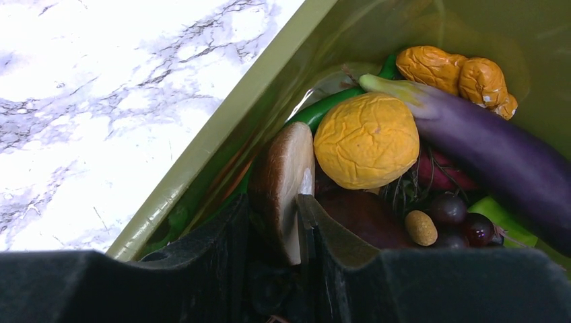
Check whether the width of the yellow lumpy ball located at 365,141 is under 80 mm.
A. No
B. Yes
B. Yes
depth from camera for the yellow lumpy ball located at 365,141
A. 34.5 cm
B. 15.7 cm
B. 15.7 cm
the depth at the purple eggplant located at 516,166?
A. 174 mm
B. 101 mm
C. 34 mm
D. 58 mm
A. 174 mm
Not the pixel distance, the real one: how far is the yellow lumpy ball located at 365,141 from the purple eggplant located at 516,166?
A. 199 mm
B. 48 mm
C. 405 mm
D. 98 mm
D. 98 mm
